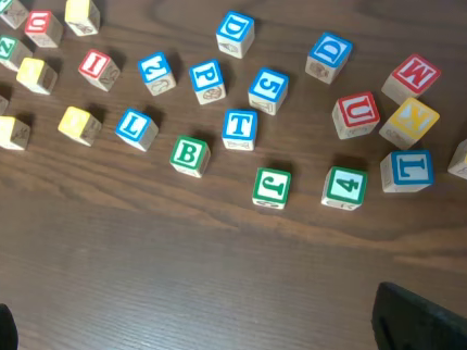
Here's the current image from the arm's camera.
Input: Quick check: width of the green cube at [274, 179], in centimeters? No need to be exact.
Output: 3 centimeters.
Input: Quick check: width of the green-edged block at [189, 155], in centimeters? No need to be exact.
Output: 4 centimeters.
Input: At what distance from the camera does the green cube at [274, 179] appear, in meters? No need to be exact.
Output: 0.32 meters.
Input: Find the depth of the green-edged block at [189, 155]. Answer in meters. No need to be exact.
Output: 0.34 meters.
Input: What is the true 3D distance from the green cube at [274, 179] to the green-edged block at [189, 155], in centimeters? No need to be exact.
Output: 8 centimeters.
